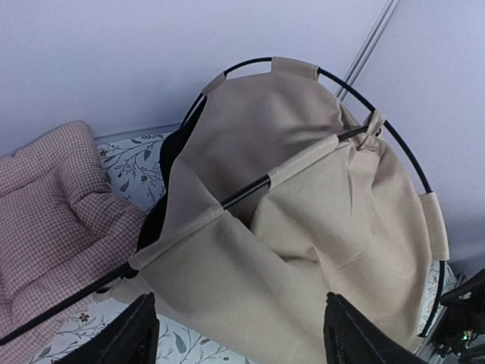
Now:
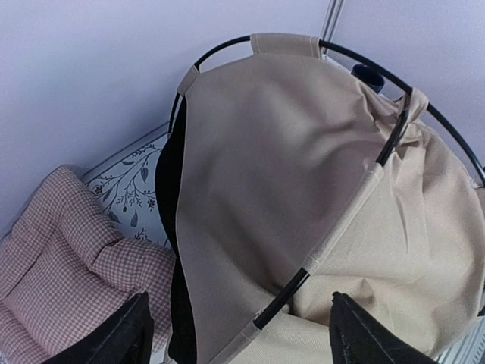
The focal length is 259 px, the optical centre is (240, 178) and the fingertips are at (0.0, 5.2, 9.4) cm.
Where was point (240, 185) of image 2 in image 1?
[230, 153]
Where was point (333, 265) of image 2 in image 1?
[287, 195]
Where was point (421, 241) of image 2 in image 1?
[364, 214]
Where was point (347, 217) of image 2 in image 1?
[303, 156]
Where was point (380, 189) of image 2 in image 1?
[335, 156]
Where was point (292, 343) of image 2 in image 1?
[242, 250]
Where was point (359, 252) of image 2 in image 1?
[309, 195]
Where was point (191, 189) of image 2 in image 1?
[191, 152]
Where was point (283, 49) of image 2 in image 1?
[292, 71]
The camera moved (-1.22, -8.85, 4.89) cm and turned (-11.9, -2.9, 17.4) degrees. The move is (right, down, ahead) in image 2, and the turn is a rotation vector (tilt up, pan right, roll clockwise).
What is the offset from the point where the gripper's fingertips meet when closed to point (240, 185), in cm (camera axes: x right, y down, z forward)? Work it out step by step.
In image 1: (230, 153)
Lens distortion: small
Corrected for the turn = (230, 153) rotated by (11.9, 2.9, -17.4) degrees = (227, 100)
Disparity in y = 100 - 185 = -85 px
Pixels from centre = 100 - 178 = -78 px
Depth = (focal length * move down - pixels from centre * move ahead) / disparity = (259 * (-8.85) - (-78) * 4.89) / (-85) = (-2292.15 - (-381.42)) / (-85) = -1910.73 / (-85) = 22.5 cm
Right of the camera = (x - centre x) * depth / focal length = (240 - 240) * 22.5 / 259 = 0.0 cm
Down from the camera = (y - centre y) * depth / focal length = (185 - 178) * 22.5 / 259 = 0.6 cm
From the fingertips = (right, down, depth) - fingertips = (0.0, 0.6, 22.5) - (0.0, 5.2, 9.4) = (0.0, -4.6, 13.1) cm
Between the fingers? no
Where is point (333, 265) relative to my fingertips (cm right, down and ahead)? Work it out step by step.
In image 1: (287, 195)
Lens distortion: significant, but it mostly cancels in the depth
Corrected for the turn = (287, 195) rotated by (11.9, 2.9, -17.4) degrees = (296, 124)
Disparity in y = 124 - 265 = -141 px
Pixels from centre = 124 - 178 = -54 px
Depth = (focal length * move down - pixels from centre * move ahead) / disparity = (259 * (-8.85) - (-54) * 4.89) / (-141) = (-2292.15 - (-264.06)) / (-141) = -2028.09 / (-141) = 14.4 cm
Right of the camera ≈ 5.7 cm
Down from the camera ≈ 5.3 cm
From the fingertips = (right, down, depth) - fingertips = (5.7, 5.3, 14.4) - (0.0, 5.2, 9.4) = (5.7, 0.1, 5.0) cm
Between the fingers? no
